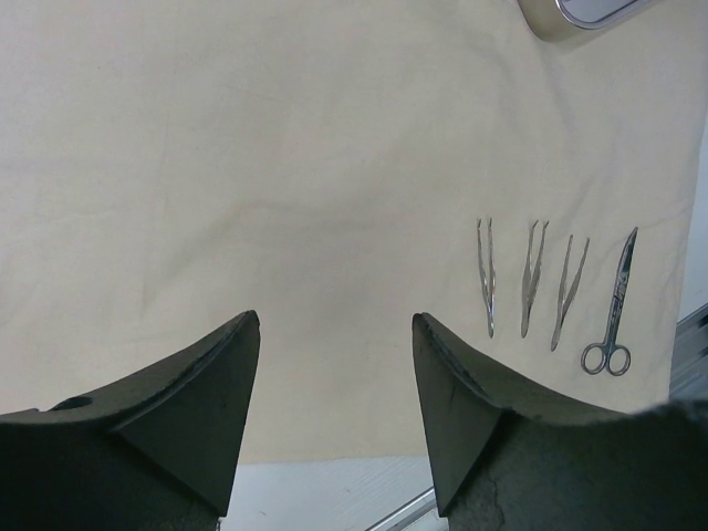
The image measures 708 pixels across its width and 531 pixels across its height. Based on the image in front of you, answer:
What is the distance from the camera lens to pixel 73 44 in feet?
0.950

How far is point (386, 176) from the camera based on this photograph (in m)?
0.339

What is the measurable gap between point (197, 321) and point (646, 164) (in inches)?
15.80

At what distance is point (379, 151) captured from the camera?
1.100 feet

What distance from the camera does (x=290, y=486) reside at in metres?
0.357

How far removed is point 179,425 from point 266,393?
27.1 centimetres

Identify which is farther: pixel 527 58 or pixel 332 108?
pixel 527 58

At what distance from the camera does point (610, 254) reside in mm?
383

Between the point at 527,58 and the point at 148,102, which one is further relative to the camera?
the point at 527,58

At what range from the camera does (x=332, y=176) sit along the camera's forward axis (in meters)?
0.331

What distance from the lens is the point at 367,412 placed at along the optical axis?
14.13 inches

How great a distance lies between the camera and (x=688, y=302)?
41.1 centimetres

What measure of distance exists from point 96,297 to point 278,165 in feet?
0.531

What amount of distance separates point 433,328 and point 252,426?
26.2cm

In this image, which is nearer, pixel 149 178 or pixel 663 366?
pixel 149 178

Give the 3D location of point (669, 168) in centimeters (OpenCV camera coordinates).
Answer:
(28.4, -9.1, 38.4)

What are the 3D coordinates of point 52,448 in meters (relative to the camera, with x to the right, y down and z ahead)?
(-0.033, 0.020, 0.048)

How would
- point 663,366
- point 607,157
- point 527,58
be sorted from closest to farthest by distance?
point 527,58 < point 607,157 < point 663,366

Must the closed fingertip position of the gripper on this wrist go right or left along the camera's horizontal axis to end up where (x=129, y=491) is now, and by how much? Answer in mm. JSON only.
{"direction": "left", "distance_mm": 28}

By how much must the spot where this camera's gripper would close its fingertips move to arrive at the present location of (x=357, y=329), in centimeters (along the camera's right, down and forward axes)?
(1.0, 3.0, 20.0)

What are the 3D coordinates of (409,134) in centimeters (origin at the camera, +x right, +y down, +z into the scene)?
(4.5, -10.6, 33.8)

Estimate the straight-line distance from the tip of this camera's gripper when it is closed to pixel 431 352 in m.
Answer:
0.044

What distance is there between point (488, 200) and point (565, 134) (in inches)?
3.48

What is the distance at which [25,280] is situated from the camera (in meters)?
0.300

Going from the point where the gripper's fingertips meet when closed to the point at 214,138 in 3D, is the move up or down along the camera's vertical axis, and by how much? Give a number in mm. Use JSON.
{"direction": "up", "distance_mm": 112}

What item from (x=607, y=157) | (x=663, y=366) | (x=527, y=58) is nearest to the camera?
(x=527, y=58)

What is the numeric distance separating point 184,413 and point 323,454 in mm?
301
